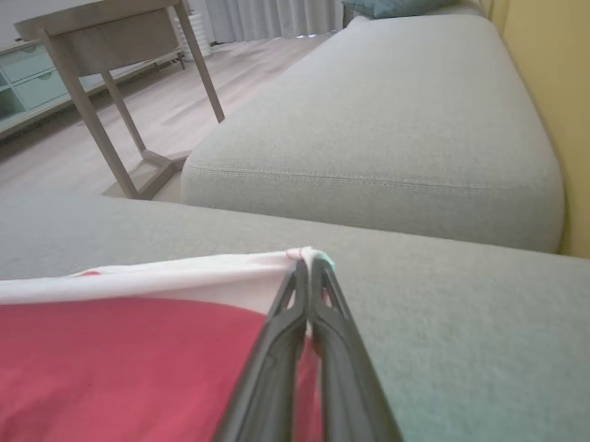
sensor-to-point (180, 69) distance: 115.5 in
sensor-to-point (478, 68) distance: 22.6 in
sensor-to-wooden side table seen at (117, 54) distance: 33.7 in
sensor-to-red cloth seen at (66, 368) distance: 6.4 in
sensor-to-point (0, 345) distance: 6.9 in
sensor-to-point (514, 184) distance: 13.1 in
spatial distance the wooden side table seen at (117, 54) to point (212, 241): 33.7 in
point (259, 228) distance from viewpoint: 11.0 in
